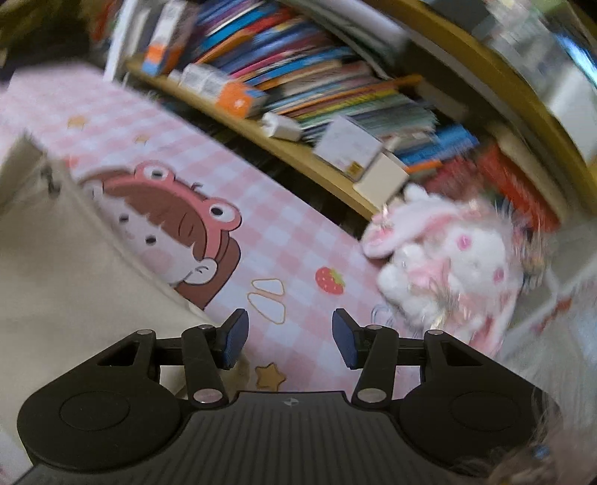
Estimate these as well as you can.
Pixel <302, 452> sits 4 cm from the camera.
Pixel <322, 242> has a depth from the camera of 34 cm.
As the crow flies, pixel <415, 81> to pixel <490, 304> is 33 cm.
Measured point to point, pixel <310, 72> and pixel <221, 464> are 46 cm apart.
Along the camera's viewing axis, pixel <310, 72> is 37 cm out.
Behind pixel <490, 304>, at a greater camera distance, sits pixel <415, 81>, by 8 cm.
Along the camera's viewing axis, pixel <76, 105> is 29 cm out.
